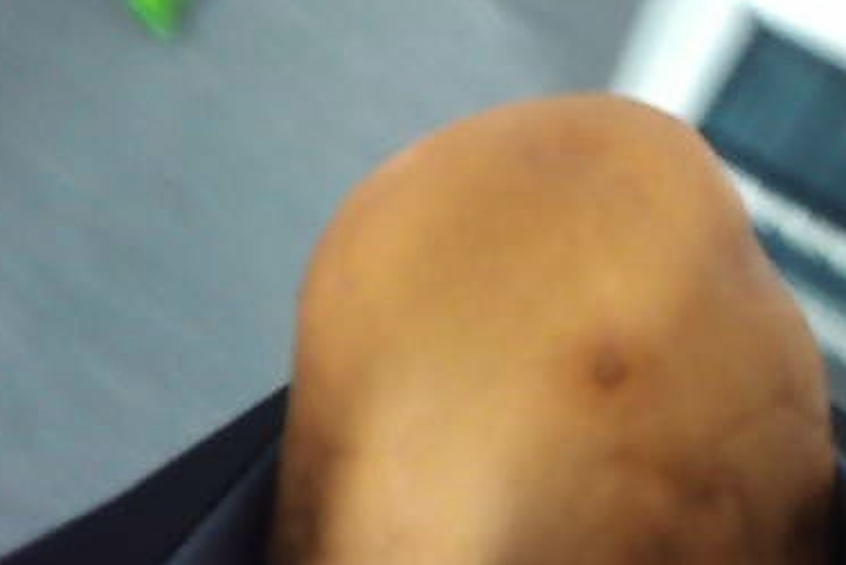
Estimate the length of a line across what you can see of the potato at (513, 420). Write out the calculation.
Real span ≈ 5.3 cm
Edge pixels: (289, 420), (829, 420)
Span in pixels = 829 - 289 = 540 px
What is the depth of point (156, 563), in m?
0.08
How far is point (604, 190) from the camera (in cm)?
9.4
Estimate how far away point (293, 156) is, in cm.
47.7
